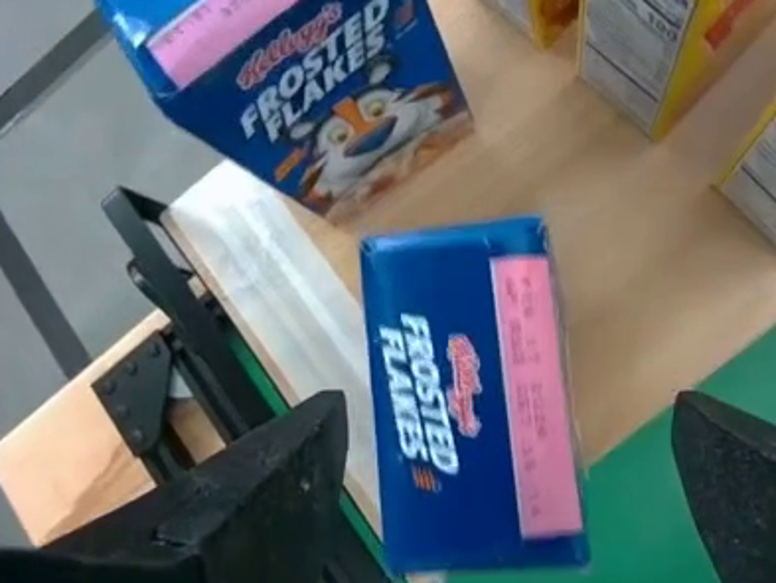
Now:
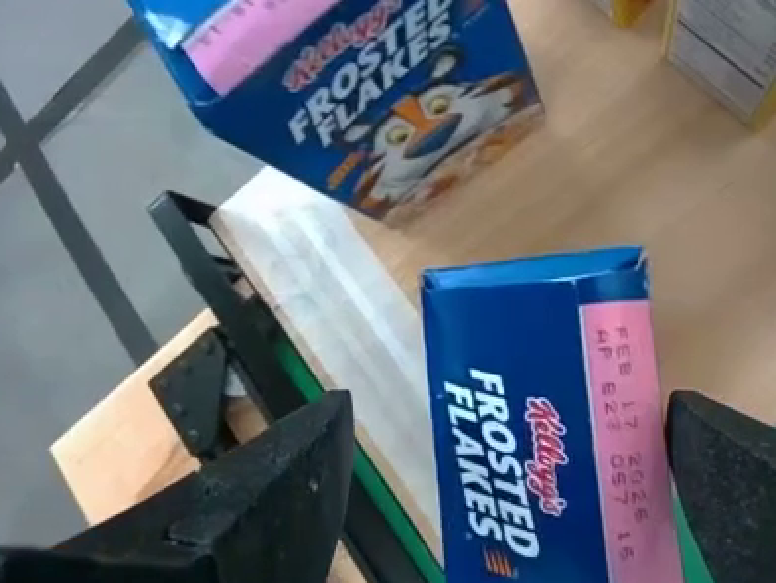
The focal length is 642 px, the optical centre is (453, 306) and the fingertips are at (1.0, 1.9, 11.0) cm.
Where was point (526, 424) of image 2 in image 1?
[448, 359]
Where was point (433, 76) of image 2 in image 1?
[370, 81]
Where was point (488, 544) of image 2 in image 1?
[417, 464]
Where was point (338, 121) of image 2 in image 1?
[285, 118]
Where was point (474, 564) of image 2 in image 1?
[406, 483]
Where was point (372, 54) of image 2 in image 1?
[315, 59]
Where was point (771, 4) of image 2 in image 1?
[653, 28]
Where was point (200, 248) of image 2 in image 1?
[153, 243]
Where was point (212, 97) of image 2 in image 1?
[172, 90]
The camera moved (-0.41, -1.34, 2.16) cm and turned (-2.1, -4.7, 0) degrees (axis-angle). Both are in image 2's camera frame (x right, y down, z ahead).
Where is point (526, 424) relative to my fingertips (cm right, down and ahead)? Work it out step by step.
Match in image 1: (448, 359)
Lens distortion: small
With the camera's turn undone = (448, 359) rotated by (2.1, 4.7, 0) degrees = (501, 335)
Shift in y = 335 − 424 = -89 px
Pixels from centre = 335 − 306 = 29 px
Depth = (focal length × move down − pixels from centre × move ahead) ÷ shift = (642 × (-1.34) − 29 × 2.16) ÷ (-89) = (-860.28 − 62.64) ÷ (-89) = -922.92 ÷ (-89) = 10.4 cm
Right of the camera = (x − centre x) × depth ÷ focal length = (526 − 453) × 10.4 ÷ 642 = 1.2 cm
Down from the camera = (y − centre y) × depth ÷ focal length = (424 − 306) × 10.4 ÷ 642 = 1.9 cm
Offset = (right, down, depth) − fingertips = (1.2, 1.9, 10.4) − (1.0, 1.9, 11.0) = (0.2, 0.0, -0.6) cm
Would closing now pinch that exact spot? yes
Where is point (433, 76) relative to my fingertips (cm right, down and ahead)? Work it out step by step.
Match in image 1: (370, 81)
Lens distortion: small
With the camera's turn undone = (370, 81) rotated by (2.1, 4.7, 0) degrees = (422, 56)
Shift in y = 56 − 76 = -20 px
Pixels from centre = 56 − 306 = -250 px
Depth = (focal length × move down − pixels from centre × move ahead) ÷ shift = (642 × (-1.34) − (-250) × 2.16) ÷ (-20) = (-860.28 − (-540)) ÷ (-20) = -320.28 ÷ (-20) = 16.0 cm
Right of the camera = (x − centre x) × depth ÷ focal length = (433 − 453) × 16.0 ÷ 642 = -0.5 cm
Down from the camera = (y − centre y) × depth ÷ focal length = (76 − 306) × 16.0 ÷ 642 = -5.7 cm
Offset = (right, down, depth) − fingertips = (-0.5, -5.7, 16.0) − (1.0, 1.9, 11.0) = (-1.5, -7.6, 5.0) cm
Would closing now pinch that exact spot? no
